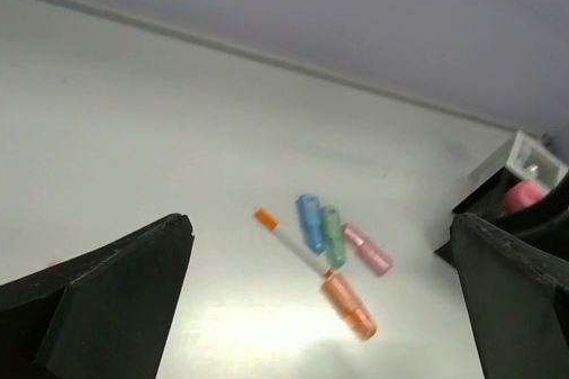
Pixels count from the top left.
Distance of the blue marker at 307,204 from the gripper fingertips (cm)?
Answer:
44.3 centimeters
